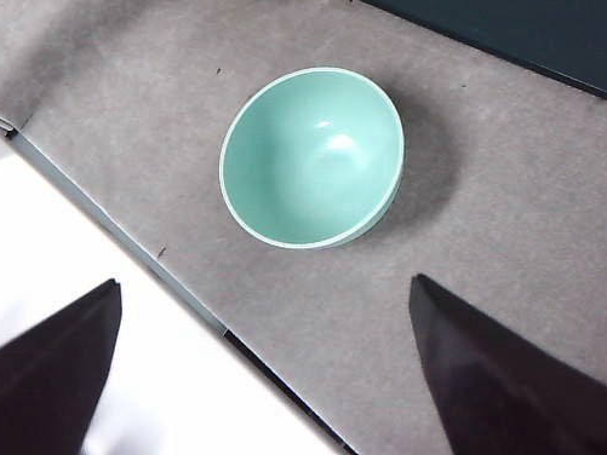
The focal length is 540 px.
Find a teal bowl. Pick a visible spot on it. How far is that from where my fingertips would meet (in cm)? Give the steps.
Where the fingertips would meet: at (269, 294), depth: about 12.3 cm
Teal bowl: at (313, 147), depth: about 39.2 cm
Ahead = object depth - fingertip depth = 39.2 - 12.3 = 26.9 cm
Right of the fingertips: about 3.3 cm
Down from the fingertips: about -4.1 cm
Total distance = sqrt(ahead^2 + right^2 + down^2) = sqrt(26.9^2 + 3.3^2 + (-4.1)^2) = 27.4 cm
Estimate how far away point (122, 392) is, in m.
0.39
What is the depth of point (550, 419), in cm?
7.1
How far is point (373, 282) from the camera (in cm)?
34.8
